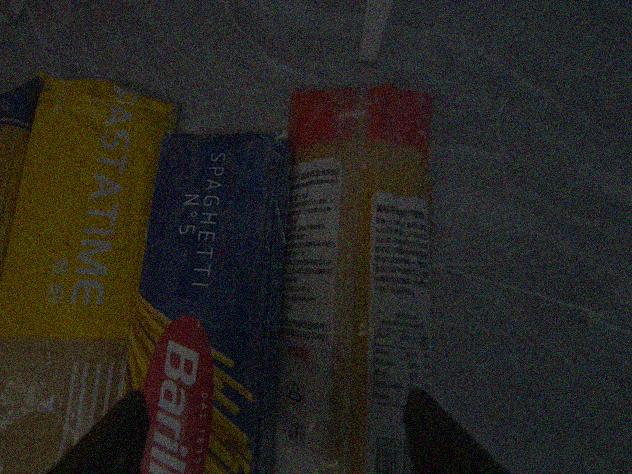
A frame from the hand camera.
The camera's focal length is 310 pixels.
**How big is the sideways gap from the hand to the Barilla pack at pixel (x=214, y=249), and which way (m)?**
left 0.031 meters

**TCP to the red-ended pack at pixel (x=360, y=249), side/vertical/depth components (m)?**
right 0.042 meters, then up 0.010 meters, then forward 0.071 meters

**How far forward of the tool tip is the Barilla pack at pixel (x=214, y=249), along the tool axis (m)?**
about 0.070 meters

